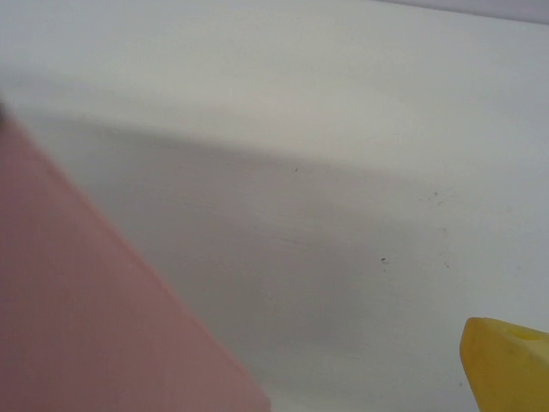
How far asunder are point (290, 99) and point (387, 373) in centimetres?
23.0

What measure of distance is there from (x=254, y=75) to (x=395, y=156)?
0.499ft

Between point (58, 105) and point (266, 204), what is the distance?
0.211 metres

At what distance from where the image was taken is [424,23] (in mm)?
378

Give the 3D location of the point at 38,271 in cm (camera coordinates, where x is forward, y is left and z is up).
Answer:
(22.8, 15.4, -4.3)

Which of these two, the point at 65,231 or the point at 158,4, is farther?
the point at 158,4

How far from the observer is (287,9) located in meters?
0.390

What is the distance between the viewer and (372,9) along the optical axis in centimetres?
39.2

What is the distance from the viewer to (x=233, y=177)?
272mm

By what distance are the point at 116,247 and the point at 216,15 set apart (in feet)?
0.923

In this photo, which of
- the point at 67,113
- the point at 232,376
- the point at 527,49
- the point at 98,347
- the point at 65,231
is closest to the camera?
the point at 98,347

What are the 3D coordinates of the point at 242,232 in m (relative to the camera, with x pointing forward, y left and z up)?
(0.248, 0.023, -0.019)

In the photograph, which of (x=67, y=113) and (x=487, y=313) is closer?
(x=487, y=313)

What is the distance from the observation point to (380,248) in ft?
0.797

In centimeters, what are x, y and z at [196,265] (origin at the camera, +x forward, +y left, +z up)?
(23.5, 5.2, -4.0)

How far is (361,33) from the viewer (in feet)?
1.208

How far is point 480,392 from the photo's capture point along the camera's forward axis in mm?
86

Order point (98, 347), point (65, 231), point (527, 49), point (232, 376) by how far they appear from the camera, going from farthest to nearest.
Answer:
point (527, 49), point (65, 231), point (232, 376), point (98, 347)

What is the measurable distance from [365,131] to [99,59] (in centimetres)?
26.6

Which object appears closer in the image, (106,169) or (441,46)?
(106,169)

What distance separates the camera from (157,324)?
21.5cm

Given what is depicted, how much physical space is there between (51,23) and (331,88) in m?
0.307

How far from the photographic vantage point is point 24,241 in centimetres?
23.9
